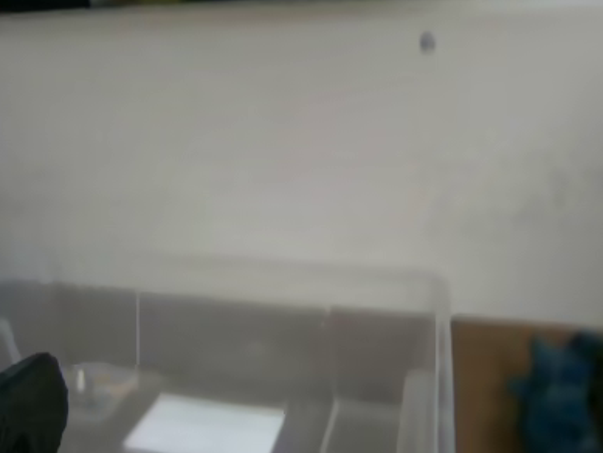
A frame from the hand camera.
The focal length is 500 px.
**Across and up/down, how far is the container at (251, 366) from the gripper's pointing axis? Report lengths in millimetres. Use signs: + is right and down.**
(-53, 286)

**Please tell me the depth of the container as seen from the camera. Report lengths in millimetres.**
492

